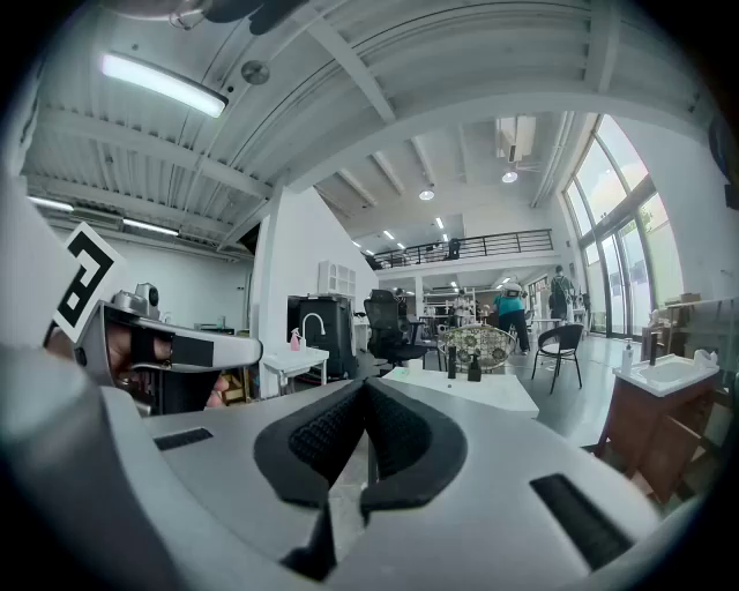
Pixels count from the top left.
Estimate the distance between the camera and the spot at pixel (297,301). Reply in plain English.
The estimated depth of the spot at pixel (297,301) from the camera is 2.04 meters.
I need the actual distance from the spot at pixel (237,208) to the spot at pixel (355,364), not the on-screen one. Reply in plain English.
The 3D distance between the spot at pixel (237,208) and the spot at pixel (355,364) comes to 3.12 meters.
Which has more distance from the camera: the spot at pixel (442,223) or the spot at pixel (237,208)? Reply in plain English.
Comparing the spot at pixel (442,223) and the spot at pixel (237,208), the more distant object is the spot at pixel (442,223).
